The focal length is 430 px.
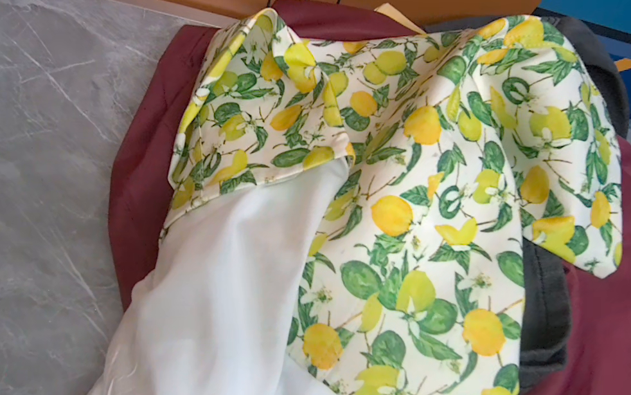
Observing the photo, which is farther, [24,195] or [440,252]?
[24,195]

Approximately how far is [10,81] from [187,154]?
6.84 inches

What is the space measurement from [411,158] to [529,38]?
120 mm

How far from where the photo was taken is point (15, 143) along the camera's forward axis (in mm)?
305

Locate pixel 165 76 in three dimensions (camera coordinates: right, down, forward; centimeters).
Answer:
(-12.6, -9.4, 34.5)

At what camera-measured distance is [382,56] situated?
0.352 m

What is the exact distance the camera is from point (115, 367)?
0.224 m

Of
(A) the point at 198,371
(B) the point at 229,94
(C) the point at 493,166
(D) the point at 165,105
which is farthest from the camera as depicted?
(D) the point at 165,105

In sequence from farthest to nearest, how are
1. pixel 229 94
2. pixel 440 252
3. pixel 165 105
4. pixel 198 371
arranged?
pixel 165 105, pixel 229 94, pixel 440 252, pixel 198 371

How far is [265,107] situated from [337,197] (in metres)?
0.084

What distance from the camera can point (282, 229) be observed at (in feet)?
0.789

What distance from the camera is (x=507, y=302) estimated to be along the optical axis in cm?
25.4

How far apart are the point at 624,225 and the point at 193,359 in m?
0.304

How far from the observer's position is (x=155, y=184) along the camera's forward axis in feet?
0.989

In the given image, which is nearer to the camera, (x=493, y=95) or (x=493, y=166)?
(x=493, y=166)

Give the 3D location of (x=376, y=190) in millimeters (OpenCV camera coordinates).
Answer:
(32, -4, 247)

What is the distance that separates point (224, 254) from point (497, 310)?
154 millimetres

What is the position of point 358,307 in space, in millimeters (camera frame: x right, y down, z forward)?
(22, 55, 236)

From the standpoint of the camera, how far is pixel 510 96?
1.016 feet

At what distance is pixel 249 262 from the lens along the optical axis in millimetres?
235

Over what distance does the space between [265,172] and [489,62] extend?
0.552ft

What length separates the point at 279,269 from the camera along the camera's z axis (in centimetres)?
23.4

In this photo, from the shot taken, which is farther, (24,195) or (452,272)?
(24,195)
